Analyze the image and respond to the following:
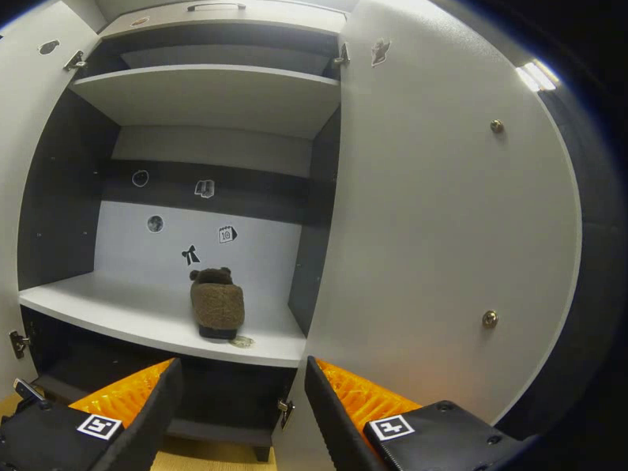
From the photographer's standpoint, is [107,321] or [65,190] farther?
[65,190]

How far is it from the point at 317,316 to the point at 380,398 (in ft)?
0.605

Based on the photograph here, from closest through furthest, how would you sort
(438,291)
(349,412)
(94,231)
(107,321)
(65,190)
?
1. (349,412)
2. (438,291)
3. (107,321)
4. (65,190)
5. (94,231)

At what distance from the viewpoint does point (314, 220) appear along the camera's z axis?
470 mm

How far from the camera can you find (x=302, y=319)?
0.401 metres

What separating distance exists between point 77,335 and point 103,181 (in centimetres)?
43.1

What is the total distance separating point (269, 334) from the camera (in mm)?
351

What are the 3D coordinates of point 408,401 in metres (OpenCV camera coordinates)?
(0.051, 0.081, 0.087)

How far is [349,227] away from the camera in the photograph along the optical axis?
249 mm

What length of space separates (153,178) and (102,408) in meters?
0.571

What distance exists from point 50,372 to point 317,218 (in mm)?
616

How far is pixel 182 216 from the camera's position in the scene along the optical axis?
1.659 feet

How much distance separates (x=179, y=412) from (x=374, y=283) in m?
0.392

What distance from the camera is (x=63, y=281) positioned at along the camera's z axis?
1.018 feet

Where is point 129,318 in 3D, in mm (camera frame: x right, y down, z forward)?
(-259, 136, 272)

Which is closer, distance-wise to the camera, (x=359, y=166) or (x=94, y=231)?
(x=359, y=166)

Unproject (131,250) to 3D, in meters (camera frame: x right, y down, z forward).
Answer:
(-0.416, 0.033, 0.469)

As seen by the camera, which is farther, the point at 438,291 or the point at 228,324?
the point at 228,324

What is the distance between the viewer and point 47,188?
0.800 feet

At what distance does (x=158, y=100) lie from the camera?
367mm

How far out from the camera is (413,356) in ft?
0.402

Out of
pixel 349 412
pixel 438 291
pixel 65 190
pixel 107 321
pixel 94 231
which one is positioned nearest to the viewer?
pixel 349 412
